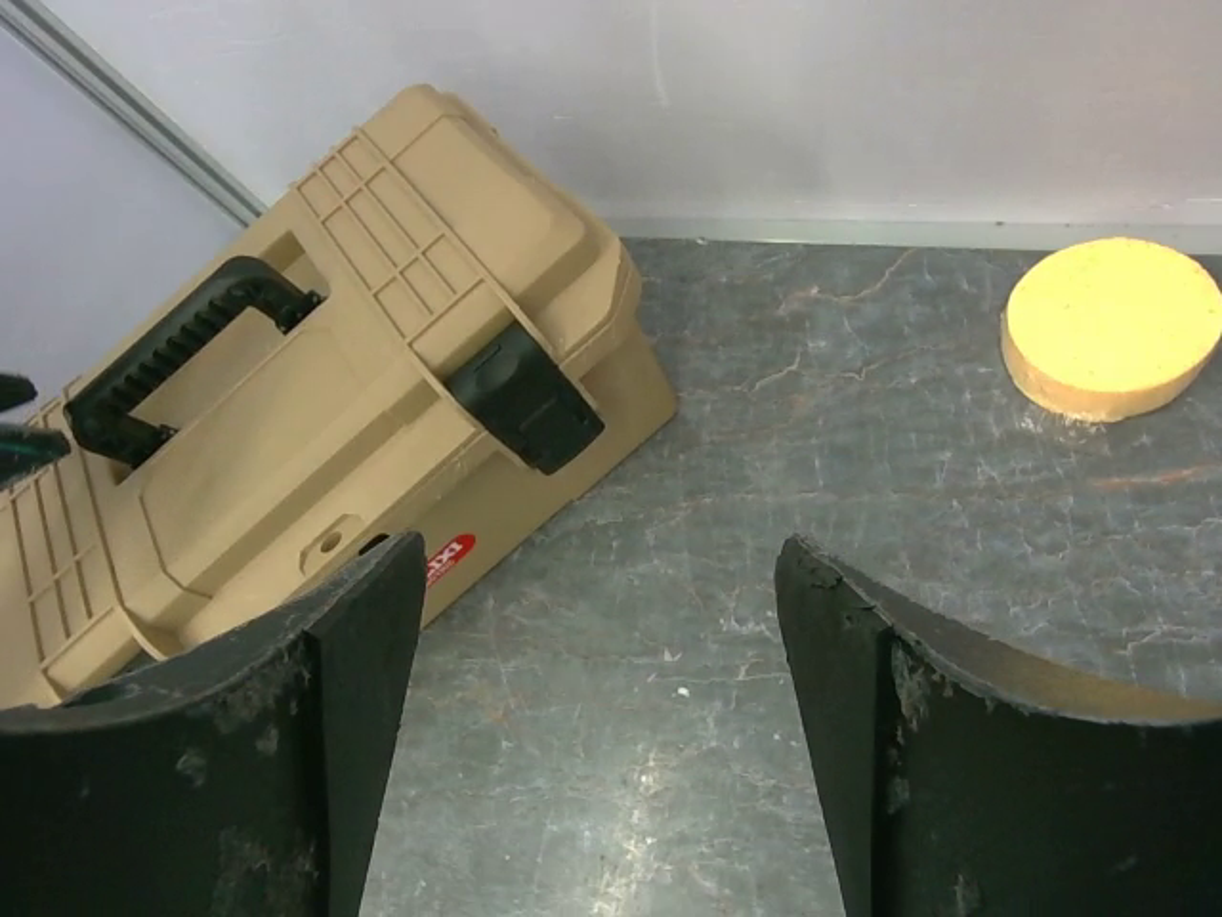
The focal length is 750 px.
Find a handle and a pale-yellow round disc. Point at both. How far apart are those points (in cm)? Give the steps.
Handle: at (104, 425), depth ≈ 39.9 cm
Pale-yellow round disc: at (1114, 323), depth ≈ 43.3 cm
Offset across the image ≈ 57.1 cm
Depth offset = 43.3 - 39.9 = 3.4 cm
Distance = √(offset across the image² + depth offset²) = √(57.1² + 3.4²) = 57.2 cm
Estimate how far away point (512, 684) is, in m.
0.526
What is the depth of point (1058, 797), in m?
0.058
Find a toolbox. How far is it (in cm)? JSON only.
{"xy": [440, 367], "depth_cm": 38.2}
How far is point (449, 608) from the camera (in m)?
0.569
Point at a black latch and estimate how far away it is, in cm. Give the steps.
Location: (510, 386)
Edge pixels: (493, 433), (562, 372)
Span in the image = √((562 - 493)² + (433 - 372)²) = 92 px
Actual span ≈ 4.9 cm
Depth = focal length × actual span / span in the image = 750 × 4.9 / 92 = 39.9 cm
